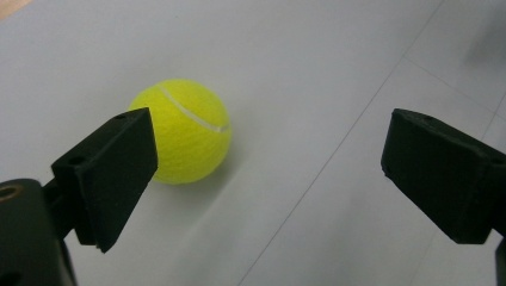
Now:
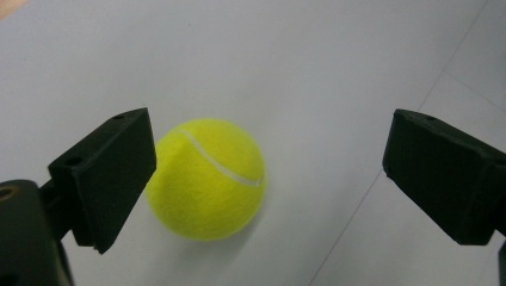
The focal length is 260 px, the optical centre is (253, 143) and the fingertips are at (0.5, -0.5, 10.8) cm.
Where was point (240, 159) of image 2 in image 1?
[206, 107]
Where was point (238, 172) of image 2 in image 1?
[204, 118]
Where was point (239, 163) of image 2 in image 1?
[205, 111]
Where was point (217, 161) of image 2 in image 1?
[186, 108]
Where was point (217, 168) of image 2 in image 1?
[187, 115]
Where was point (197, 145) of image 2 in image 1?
[170, 96]
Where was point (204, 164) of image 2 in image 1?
[176, 111]
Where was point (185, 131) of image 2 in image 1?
[162, 87]
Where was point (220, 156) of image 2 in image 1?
[189, 104]
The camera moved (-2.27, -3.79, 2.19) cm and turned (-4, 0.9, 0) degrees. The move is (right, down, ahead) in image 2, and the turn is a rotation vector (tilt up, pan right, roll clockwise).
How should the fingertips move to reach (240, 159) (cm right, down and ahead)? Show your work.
Same point in image 1: (206, 107)
Lens distortion: small
Corrected for the turn = (206, 107) rotated by (4, -0.9, 0) degrees = (201, 88)
Shift in y = 88 − 159 = -71 px
Pixels from centre = 88 − 143 = -55 px
Depth = (focal length × move down − pixels from centre × move ahead) ÷ shift = (260 × (-3.79) − (-55) × 2.19) ÷ (-71) = (-985.4 − (-120.45)) ÷ (-71) = -864.95 ÷ (-71) = 12.2 cm
Right of the camera = (x − centre x) × depth ÷ focal length = (240 − 253) × 12.2 ÷ 260 = -0.6 cm
Down from the camera = (y − centre y) × depth ÷ focal length = (159 − 143) × 12.2 ÷ 260 = 0.8 cm
Offset = (right, down, depth) − fingertips = (-0.6, 0.8, 12.2) − (0.5, -0.5, 10.8) = (-1.1, 1.3, 1.4) cm
Is that point where the fingertips would close? maybe
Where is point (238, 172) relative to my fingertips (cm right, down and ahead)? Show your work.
Same point in image 1: (204, 118)
Lens distortion: small
Corrected for the turn = (204, 118) rotated by (4, -0.9, 0) degrees = (199, 99)
Shift in y = 99 − 172 = -73 px
Pixels from centre = 99 − 143 = -44 px
Depth = (focal length × move down − pixels from centre × move ahead) ÷ shift = (260 × (-3.79) − (-44) × 2.19) ÷ (-73) = (-985.4 − (-96.36)) ÷ (-73) = -889.04 ÷ (-73) = 12.2 cm
Right of the camera = (x − centre x) × depth ÷ focal length = (238 − 253) × 12.2 ÷ 260 = -0.7 cm
Down from the camera = (y − centre y) × depth ÷ focal length = (172 − 143) × 12.2 ÷ 260 = 1.4 cm
Offset = (right, down, depth) − fingertips = (-0.7, 1.4, 12.2) − (0.5, -0.5, 10.8) = (-1.2, 1.9, 1.4) cm
Is that point where the fingertips would close? no
